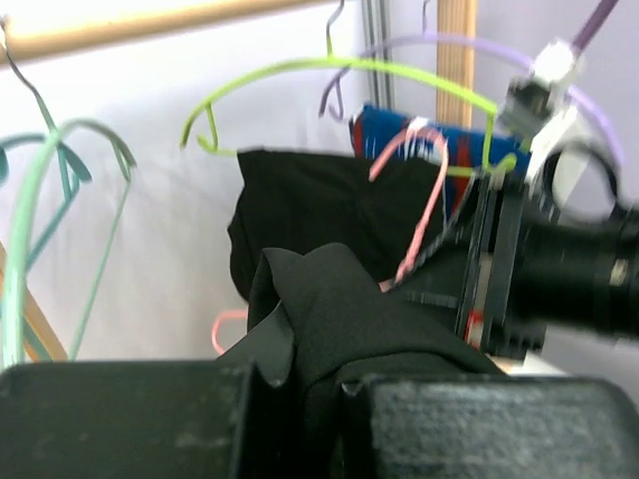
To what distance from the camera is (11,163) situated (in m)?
0.481

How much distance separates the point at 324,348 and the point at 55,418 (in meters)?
0.049

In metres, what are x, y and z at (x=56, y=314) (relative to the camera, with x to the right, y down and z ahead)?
(-0.347, 0.099, 0.568)

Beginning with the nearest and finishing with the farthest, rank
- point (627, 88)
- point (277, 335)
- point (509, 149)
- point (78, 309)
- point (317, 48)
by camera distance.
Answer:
point (277, 335) < point (509, 149) < point (627, 88) < point (78, 309) < point (317, 48)

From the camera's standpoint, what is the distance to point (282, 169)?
491 mm

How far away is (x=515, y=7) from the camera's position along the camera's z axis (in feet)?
1.745

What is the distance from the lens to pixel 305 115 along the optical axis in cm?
70.0

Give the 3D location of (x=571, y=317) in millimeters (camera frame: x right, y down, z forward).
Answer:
(116, 36, 202)

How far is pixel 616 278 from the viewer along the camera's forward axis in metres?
0.187

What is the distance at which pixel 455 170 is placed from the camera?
0.471 m

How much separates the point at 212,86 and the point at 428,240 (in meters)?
0.369

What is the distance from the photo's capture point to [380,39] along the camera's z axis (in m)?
0.712

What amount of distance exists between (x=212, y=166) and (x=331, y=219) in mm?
252

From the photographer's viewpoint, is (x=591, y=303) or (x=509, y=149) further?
(x=509, y=149)

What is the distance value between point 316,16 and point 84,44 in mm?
427

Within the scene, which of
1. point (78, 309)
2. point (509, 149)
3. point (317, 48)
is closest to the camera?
point (509, 149)

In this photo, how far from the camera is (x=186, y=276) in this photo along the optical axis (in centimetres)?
66.7

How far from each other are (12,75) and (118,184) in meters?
0.164

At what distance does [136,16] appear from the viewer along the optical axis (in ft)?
1.049

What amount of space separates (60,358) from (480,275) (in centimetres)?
38.4

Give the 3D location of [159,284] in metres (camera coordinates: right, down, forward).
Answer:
(-0.238, 0.066, 0.644)

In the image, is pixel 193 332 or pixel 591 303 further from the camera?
pixel 193 332

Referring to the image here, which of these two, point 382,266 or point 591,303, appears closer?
point 591,303
